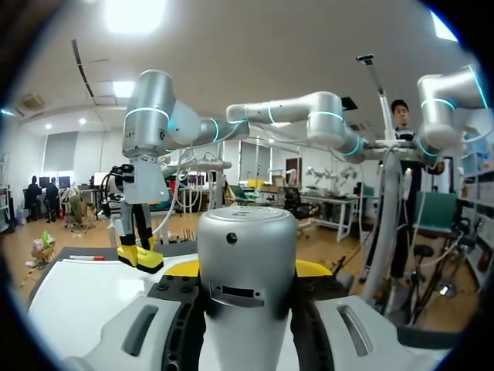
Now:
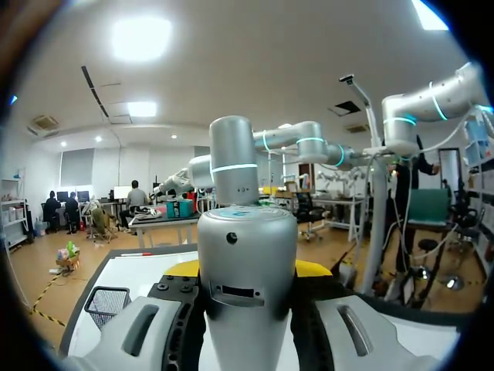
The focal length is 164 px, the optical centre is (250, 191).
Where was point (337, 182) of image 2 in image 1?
[326, 180]
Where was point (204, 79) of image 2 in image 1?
[197, 59]
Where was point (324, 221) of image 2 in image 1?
[311, 219]
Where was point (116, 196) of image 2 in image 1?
[96, 183]
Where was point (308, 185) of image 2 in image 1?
[295, 180]
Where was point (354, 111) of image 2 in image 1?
[351, 109]
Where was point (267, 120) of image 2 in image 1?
hidden
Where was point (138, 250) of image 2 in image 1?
[92, 250]
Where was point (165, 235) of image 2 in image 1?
hidden
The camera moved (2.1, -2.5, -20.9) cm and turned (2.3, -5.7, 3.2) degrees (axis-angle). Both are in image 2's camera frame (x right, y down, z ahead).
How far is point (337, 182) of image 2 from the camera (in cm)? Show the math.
Same point in image 1: (326, 180)
Lens distortion: too large to triangulate
Depth ≈ 339.9 cm
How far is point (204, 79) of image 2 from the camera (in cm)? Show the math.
Same point in image 1: (197, 59)
Lens distortion: too large to triangulate
Depth ≈ 196.5 cm
